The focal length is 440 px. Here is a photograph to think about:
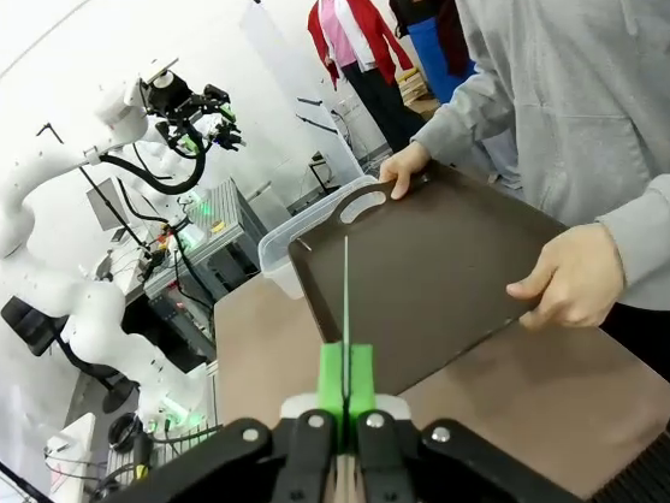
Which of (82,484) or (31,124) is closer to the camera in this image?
(82,484)

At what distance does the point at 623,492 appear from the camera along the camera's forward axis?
31.8 centimetres

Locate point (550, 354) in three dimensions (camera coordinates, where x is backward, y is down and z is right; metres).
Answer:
(-0.526, 0.140, 0.291)

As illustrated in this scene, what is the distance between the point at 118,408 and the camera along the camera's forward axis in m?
2.562

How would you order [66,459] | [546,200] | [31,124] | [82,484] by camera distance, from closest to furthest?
[546,200]
[82,484]
[66,459]
[31,124]

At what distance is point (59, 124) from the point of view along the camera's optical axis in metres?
2.656

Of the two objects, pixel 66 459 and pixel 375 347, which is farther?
pixel 66 459

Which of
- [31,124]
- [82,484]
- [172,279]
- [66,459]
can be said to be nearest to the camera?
[82,484]

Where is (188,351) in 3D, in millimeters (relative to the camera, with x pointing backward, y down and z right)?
(-2570, 631, -924)

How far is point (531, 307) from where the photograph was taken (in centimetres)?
38.5

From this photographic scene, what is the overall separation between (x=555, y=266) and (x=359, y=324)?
0.776 ft

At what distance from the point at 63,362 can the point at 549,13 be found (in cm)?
377.4

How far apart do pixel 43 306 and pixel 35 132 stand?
8.472 feet

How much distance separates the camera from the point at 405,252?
568 millimetres

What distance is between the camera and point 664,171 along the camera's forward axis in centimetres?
39.3

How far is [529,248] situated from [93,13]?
3226 mm

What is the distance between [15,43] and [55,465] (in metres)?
2.931

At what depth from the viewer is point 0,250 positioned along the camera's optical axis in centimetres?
75.2

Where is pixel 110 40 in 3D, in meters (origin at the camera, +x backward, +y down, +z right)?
(-2.527, -1.495, -1.601)

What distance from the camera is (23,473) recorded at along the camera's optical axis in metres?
0.837

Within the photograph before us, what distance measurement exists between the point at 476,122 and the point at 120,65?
112.58 inches

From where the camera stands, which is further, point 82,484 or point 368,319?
point 82,484

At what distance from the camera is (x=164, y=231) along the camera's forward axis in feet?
7.834
